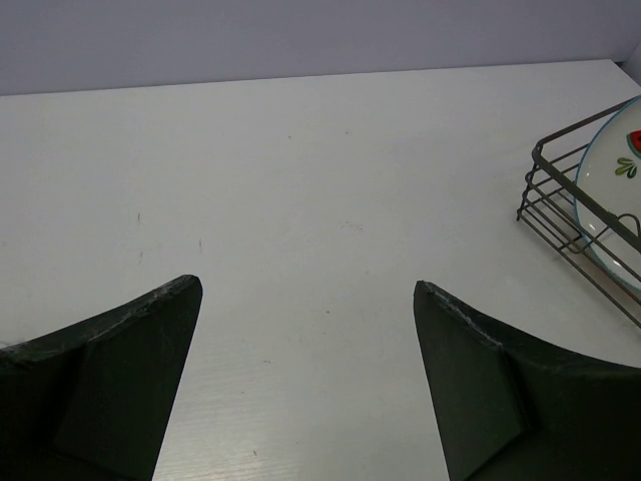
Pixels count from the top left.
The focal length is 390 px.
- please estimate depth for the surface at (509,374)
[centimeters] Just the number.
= 7.4
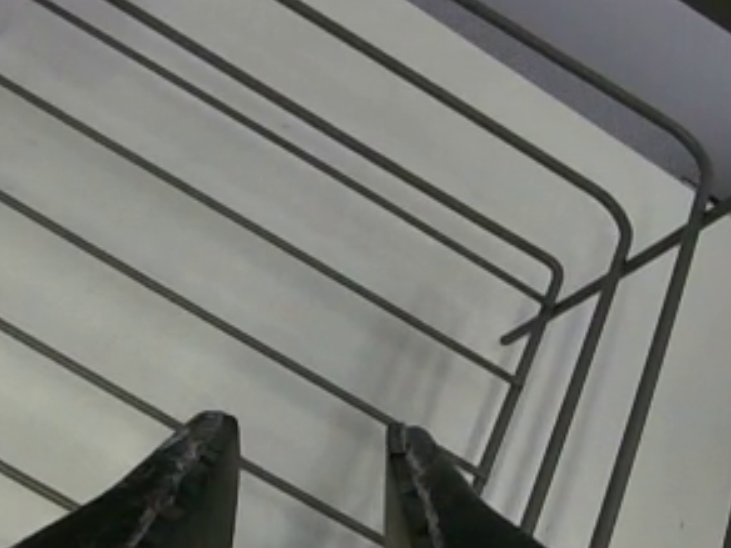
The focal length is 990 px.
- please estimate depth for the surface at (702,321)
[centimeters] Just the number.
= 35.4
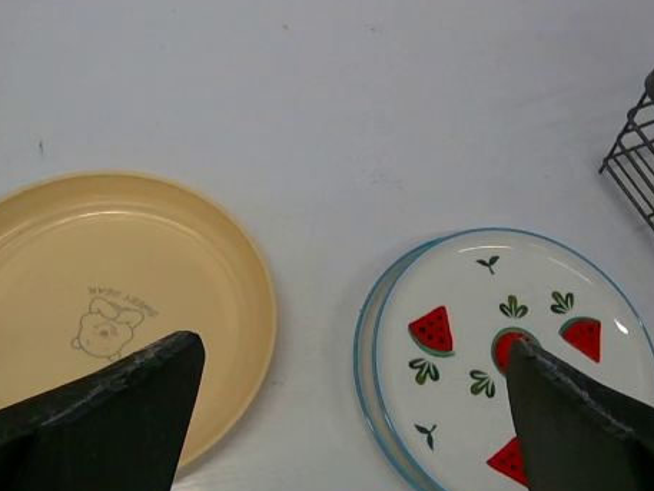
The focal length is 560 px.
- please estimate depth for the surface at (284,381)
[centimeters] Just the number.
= 35.5
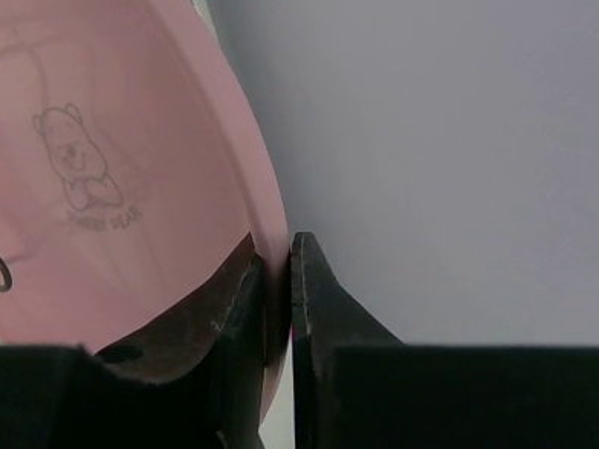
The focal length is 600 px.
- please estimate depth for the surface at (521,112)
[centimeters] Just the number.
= 28.8
